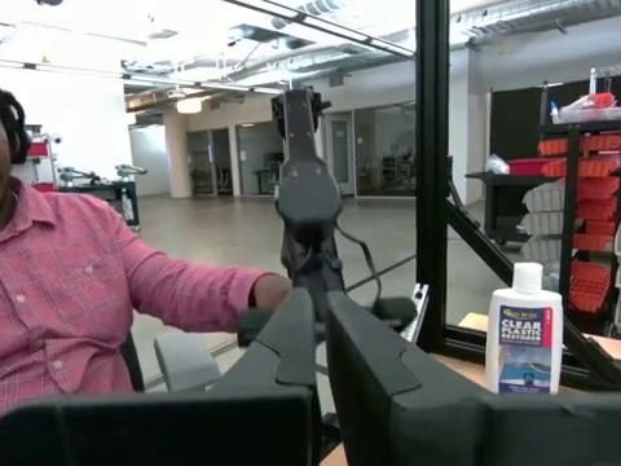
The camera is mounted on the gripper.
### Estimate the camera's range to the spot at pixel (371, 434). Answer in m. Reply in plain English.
From the lens, the spot at pixel (371, 434) is about 0.07 m away.

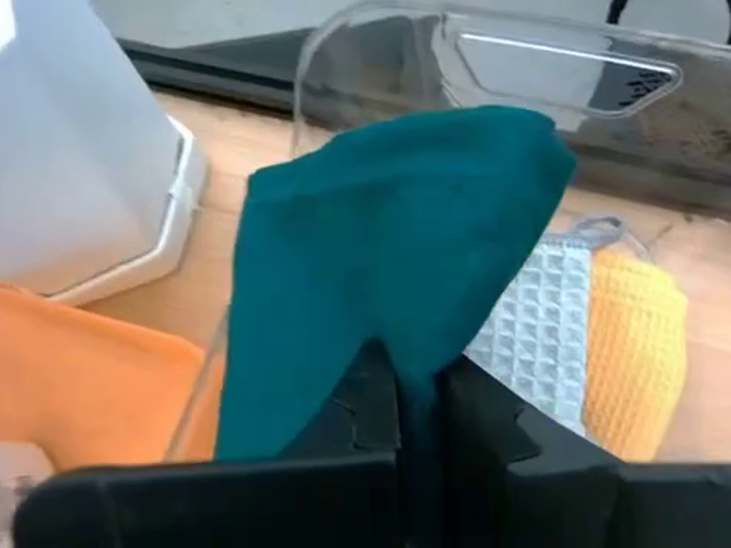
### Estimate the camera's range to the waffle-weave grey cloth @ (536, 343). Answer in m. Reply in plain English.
From the lens, the waffle-weave grey cloth @ (536, 343) is about 0.18 m away.

